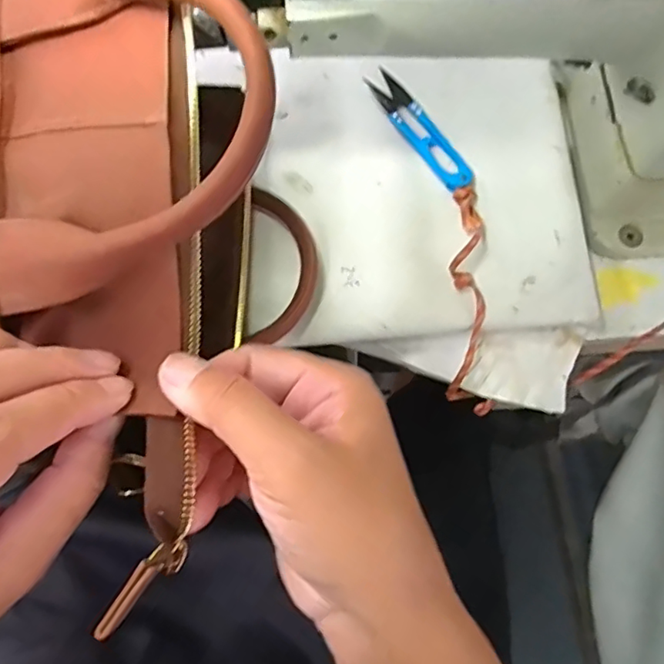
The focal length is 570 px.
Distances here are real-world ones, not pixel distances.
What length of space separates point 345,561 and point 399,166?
251 mm

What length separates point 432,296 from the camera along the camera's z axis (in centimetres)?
33.8

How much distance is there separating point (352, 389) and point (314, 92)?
0.240m

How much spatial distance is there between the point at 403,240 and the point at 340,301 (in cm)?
5.4

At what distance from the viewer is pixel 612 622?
698 millimetres

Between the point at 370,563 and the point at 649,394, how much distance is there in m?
0.486

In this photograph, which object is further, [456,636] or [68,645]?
[68,645]

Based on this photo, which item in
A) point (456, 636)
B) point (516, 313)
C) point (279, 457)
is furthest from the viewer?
point (516, 313)

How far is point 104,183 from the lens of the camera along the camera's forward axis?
0.216m

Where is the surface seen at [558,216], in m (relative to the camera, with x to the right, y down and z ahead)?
(0.139, -0.071, 0.351)

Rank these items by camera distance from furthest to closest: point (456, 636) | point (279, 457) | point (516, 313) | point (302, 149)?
point (302, 149)
point (516, 313)
point (456, 636)
point (279, 457)

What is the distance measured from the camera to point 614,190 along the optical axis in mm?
337

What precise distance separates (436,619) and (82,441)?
142 mm

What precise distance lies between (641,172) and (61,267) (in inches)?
11.70

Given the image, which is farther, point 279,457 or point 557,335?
point 557,335

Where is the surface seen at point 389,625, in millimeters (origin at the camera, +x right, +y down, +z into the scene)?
(20, 102, 198)

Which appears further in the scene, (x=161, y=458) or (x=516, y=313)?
(x=516, y=313)

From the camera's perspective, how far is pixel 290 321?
325 millimetres

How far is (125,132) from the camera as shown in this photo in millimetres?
217

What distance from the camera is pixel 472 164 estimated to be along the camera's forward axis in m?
0.364

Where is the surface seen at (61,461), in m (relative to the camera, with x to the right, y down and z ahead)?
(-0.096, 0.046, 0.201)

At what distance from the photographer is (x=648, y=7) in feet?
0.797

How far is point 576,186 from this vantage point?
1.201ft
